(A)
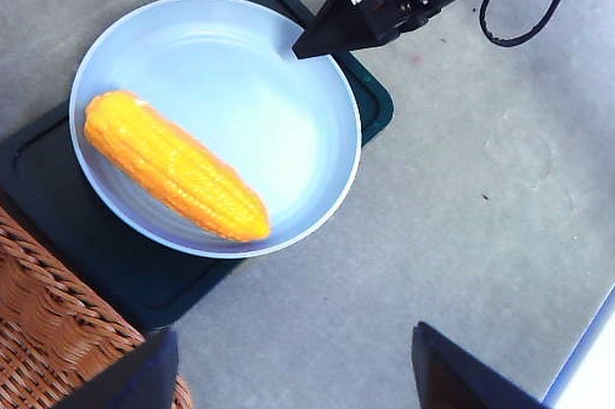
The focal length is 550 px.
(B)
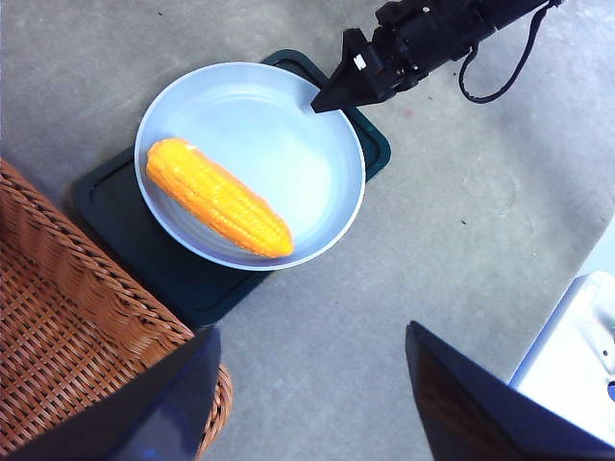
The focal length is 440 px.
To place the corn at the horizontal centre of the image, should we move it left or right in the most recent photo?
right
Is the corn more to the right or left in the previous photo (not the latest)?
left
